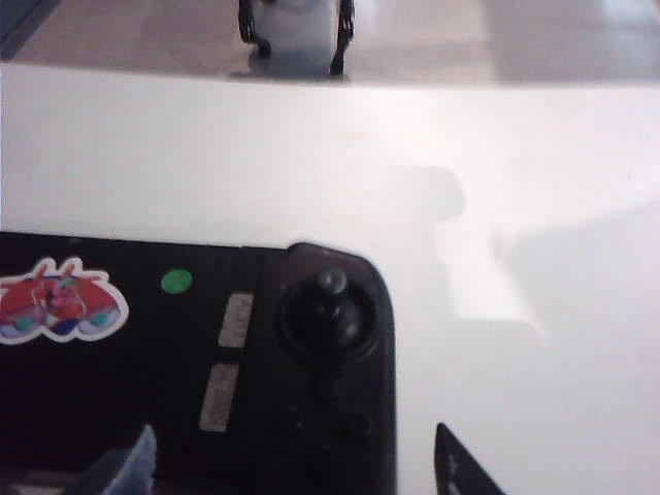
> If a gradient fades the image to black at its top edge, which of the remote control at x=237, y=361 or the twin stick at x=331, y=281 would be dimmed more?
the twin stick
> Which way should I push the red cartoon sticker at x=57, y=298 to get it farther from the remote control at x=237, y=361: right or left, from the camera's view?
left
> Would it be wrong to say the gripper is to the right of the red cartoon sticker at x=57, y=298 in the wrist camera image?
no
